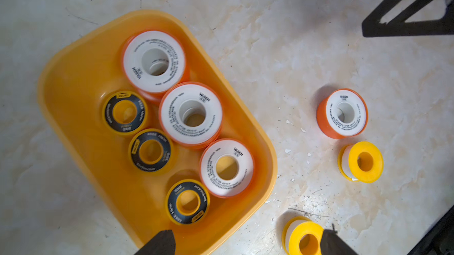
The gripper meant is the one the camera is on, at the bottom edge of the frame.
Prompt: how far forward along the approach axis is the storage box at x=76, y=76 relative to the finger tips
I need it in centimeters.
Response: 13.9 cm

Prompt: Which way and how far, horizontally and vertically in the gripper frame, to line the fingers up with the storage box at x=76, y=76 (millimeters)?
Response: Left 185 mm / up 65 mm

